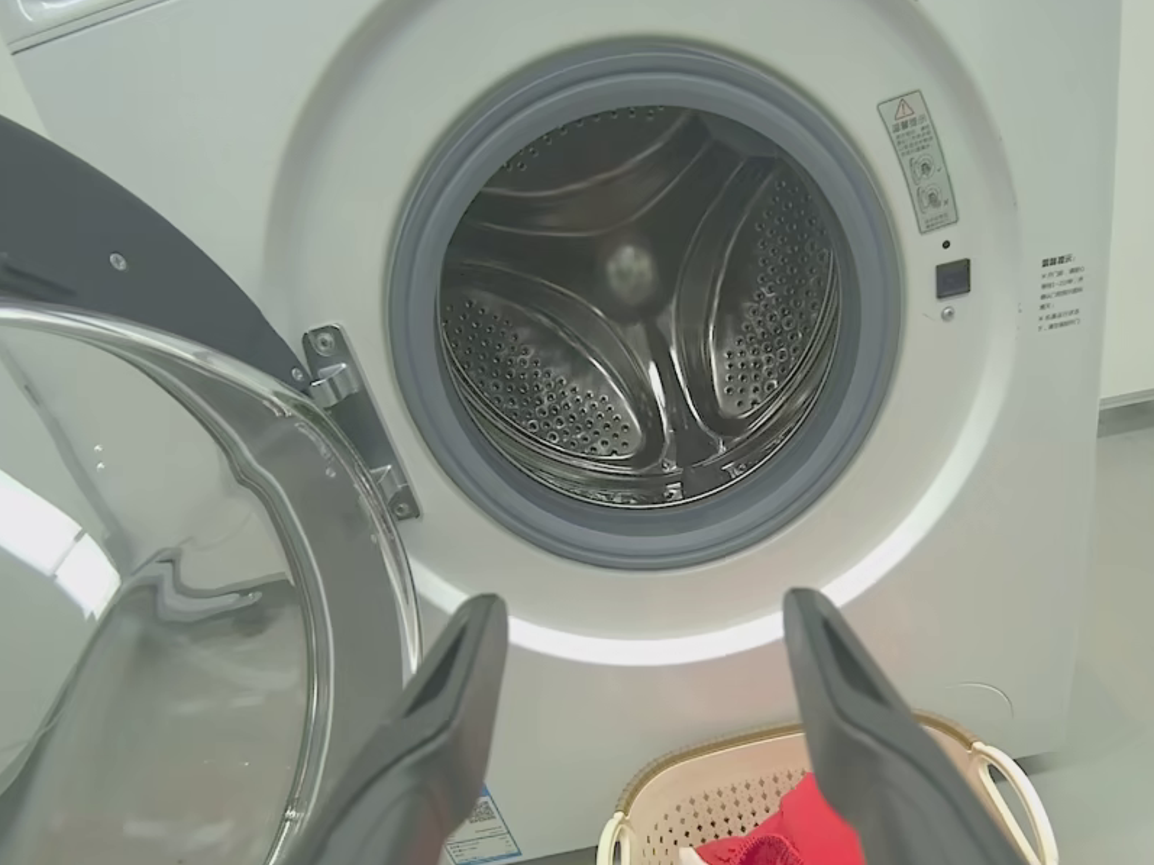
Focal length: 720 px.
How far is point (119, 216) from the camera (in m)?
0.28
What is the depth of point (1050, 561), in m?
0.49
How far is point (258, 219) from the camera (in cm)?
37.1
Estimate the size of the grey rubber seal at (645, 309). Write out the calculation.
Real size ~ 31.3 cm
Edge pixels: (645, 42), (645, 568)
Size in pixels = 568 - 42 = 526 px
